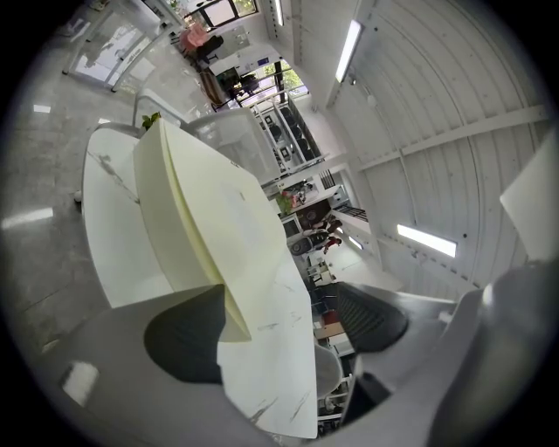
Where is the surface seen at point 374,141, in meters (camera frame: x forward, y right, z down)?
(2.145, 1.901, -1.680)

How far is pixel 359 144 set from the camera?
268.2cm

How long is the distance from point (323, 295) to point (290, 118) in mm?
4391

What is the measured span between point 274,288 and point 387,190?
3.309 m

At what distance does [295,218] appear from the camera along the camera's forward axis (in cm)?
294.4

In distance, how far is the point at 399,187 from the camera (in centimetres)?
204.0

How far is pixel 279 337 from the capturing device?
0.263 m

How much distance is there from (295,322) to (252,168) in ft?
2.111

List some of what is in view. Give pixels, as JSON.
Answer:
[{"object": "folder", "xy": [210, 209]}]

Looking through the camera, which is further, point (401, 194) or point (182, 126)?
point (401, 194)

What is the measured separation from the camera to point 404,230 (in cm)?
182.2

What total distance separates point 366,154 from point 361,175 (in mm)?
629

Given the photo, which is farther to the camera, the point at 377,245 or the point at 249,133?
the point at 377,245

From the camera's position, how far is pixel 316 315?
9.247ft

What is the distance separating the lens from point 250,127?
0.572 metres

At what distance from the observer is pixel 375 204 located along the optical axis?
3.212 meters

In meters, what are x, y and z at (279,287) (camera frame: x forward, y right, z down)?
(0.406, -0.008, 0.215)

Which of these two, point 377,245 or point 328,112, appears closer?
point 328,112
